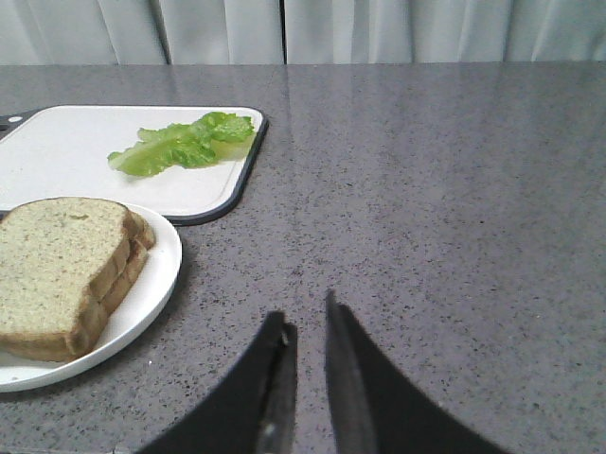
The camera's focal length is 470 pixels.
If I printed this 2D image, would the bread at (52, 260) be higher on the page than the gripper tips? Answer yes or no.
yes
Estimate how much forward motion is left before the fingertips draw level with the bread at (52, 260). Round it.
about 19 cm
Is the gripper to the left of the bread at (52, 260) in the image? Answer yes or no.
no
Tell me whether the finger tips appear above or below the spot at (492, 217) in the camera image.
below
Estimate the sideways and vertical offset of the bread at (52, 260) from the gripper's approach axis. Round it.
17 cm to the left, 7 cm down
